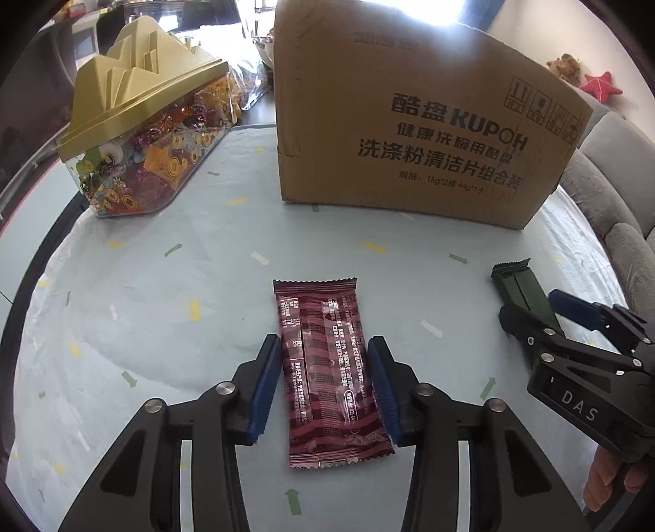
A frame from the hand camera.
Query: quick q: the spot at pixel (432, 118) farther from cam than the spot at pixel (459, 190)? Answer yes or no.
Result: No.
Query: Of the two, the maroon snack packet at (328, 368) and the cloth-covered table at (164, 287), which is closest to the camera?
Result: The maroon snack packet.
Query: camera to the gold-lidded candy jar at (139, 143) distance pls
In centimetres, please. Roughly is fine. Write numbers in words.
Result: Fourteen centimetres.
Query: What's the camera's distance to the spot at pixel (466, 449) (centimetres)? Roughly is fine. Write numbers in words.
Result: Nine centimetres.
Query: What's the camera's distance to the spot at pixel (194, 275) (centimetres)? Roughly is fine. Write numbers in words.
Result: Fifteen centimetres.
